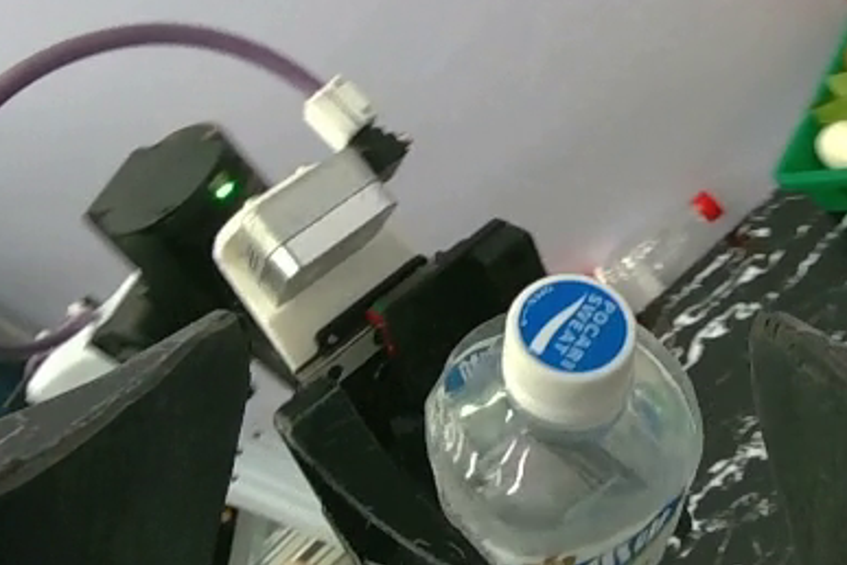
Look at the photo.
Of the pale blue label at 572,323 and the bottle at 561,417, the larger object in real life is the bottle.
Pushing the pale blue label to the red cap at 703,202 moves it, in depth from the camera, farther
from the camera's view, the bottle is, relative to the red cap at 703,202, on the left.
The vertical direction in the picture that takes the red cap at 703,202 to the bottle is down.
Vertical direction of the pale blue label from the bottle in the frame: up
